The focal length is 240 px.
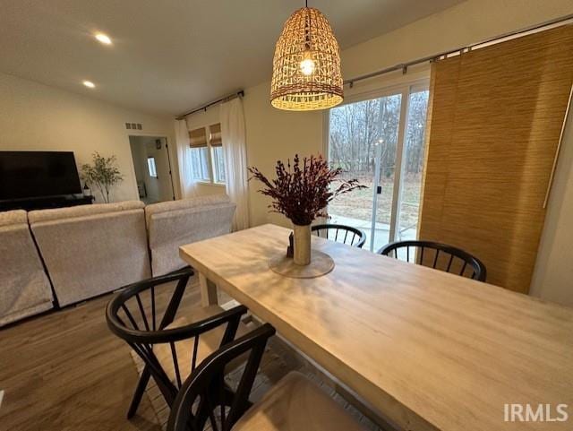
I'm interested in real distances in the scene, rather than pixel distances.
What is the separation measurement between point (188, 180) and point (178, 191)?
0.84 meters

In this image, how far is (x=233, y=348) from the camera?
724 millimetres

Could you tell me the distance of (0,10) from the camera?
2.47 m

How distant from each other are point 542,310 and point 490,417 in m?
0.57

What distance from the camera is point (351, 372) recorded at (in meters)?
0.61

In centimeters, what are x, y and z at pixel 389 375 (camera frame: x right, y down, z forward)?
(25, 39, 59)

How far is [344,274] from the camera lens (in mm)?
1104

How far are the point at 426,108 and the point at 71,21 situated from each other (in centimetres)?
374

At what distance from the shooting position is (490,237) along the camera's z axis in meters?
1.80

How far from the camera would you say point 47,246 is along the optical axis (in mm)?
1931

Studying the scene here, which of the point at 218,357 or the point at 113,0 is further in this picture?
the point at 113,0

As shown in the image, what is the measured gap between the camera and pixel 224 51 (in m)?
2.87

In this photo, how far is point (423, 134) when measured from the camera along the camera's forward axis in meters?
2.17

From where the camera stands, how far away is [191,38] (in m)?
2.63

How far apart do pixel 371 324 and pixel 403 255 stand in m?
2.09

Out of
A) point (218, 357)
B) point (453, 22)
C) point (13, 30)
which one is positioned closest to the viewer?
point (218, 357)

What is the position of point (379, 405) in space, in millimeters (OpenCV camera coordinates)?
(217, 444, 564)

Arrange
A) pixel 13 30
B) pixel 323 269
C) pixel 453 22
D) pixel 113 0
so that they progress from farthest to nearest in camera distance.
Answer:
pixel 13 30 → pixel 113 0 → pixel 453 22 → pixel 323 269

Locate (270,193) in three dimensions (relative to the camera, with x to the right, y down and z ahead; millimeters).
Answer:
(-73, -104, 1118)

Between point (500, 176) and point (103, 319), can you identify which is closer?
point (500, 176)

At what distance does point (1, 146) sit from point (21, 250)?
3.99 meters

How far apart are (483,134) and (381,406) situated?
1969 millimetres
